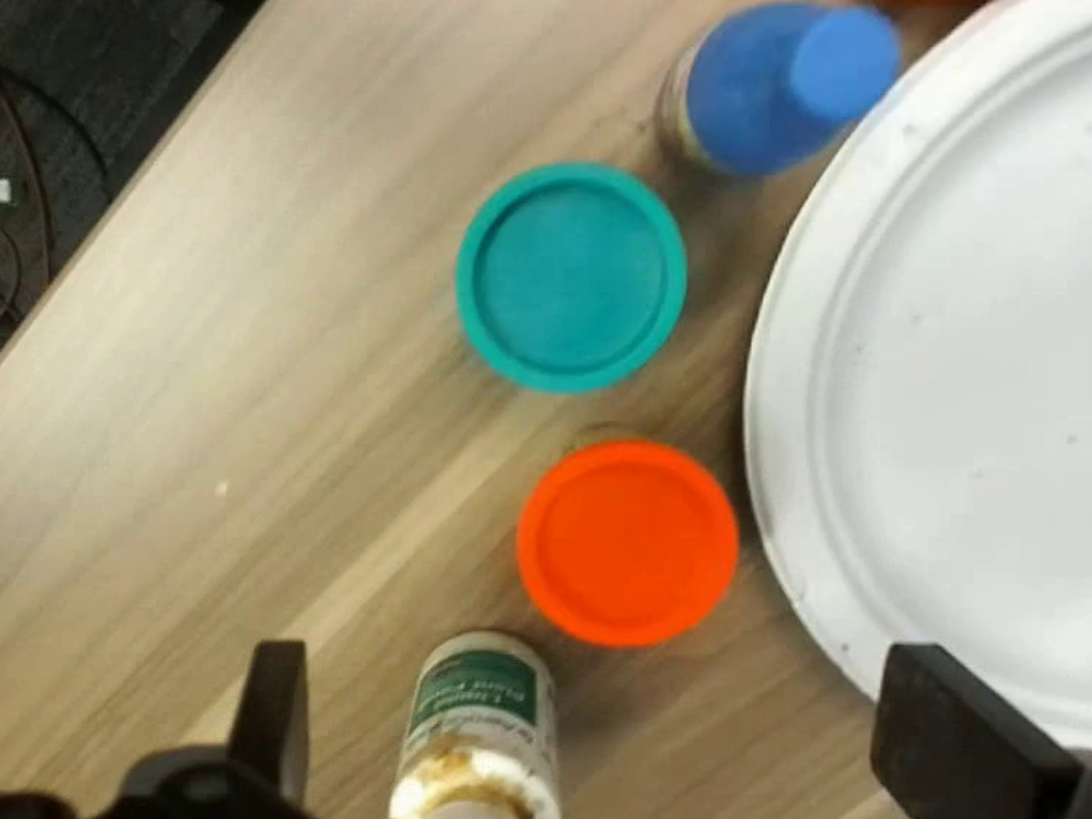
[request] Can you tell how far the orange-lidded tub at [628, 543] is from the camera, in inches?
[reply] Somewhere near 10.2 inches.
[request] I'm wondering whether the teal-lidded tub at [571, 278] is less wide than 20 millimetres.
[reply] no
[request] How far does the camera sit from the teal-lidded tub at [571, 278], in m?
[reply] Close to 0.242 metres.
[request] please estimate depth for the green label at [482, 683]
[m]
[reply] It's 0.286 metres away.
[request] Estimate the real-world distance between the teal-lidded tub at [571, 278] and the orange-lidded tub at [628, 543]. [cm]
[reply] That's roughly 6.5 centimetres.
